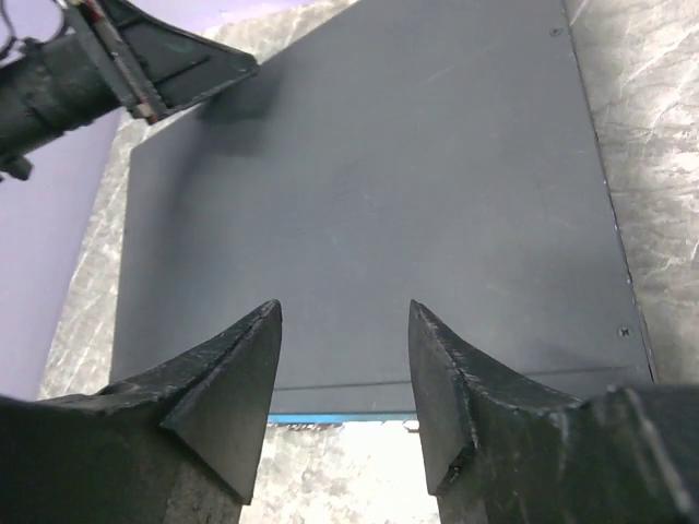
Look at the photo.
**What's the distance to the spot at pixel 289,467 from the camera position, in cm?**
32.0 cm.

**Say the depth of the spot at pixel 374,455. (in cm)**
28.1 cm.

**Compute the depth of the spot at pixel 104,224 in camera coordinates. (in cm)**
59.2 cm.

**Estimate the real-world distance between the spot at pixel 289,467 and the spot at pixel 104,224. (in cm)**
45.5 cm.

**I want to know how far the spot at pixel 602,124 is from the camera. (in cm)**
23.7 cm.

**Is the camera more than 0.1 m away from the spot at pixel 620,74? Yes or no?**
Yes.

